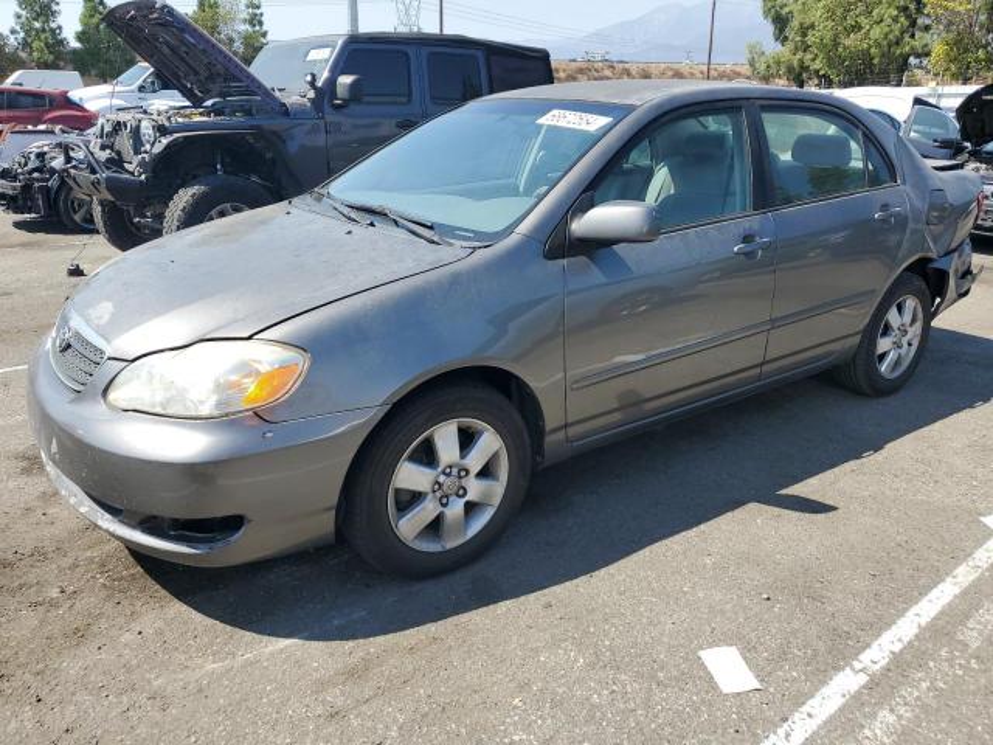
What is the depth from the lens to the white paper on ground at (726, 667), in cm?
255.5
